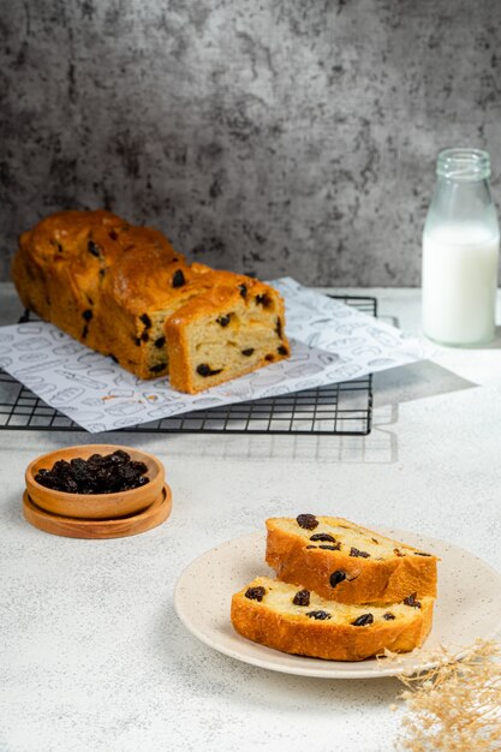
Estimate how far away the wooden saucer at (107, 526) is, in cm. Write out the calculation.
Endpoints: (23, 515), (172, 506)
Physical span: about 9.1 cm
Span in the image = sqrt((172 - 23)^2 + (515 - 506)^2) = 149 px
Focal length: about 1820 px
Distance from the camera = focal length * physical span / span in the image = 1820 * 9.1 / 149 = 111.2 cm
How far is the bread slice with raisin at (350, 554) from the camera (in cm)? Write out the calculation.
Endpoints: (266, 533), (436, 596)
Physical span: about 9.7 cm
Span in the image = sqrt((436 - 266)^2 + (596 - 533)^2) = 181 px
Distance from the camera = focal length * physical span / span in the image = 1820 * 9.7 / 181 = 97.5 cm
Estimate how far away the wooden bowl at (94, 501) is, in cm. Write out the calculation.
Endpoints: (25, 482), (165, 482)
Physical span: about 8.5 cm
Span in the image = 165 - 25 = 140 px
Distance from the camera = focal length * physical span / span in the image = 1820 * 8.5 / 140 = 110.5 cm
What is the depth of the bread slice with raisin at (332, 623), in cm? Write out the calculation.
Endpoints: (230, 608), (428, 635)
Physical span: about 10.3 cm
Span in the image = sqrt((428 - 230)^2 + (635 - 608)^2) = 200 px
Distance from the camera = focal length * physical span / span in the image = 1820 * 10.3 / 200 = 93.7 cm
